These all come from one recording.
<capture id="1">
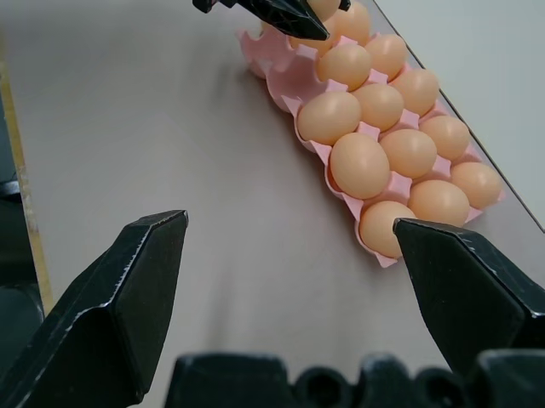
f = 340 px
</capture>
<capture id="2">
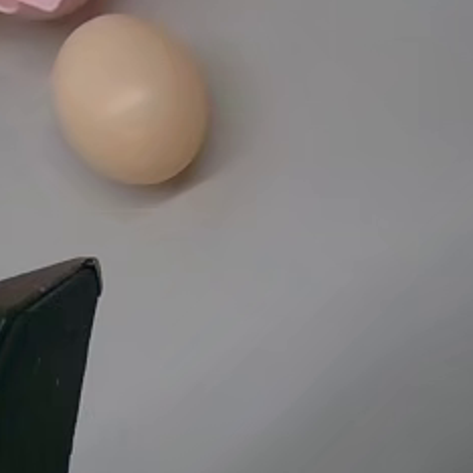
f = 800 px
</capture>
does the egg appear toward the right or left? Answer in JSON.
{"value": "left"}
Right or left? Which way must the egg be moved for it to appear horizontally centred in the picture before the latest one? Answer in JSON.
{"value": "left"}
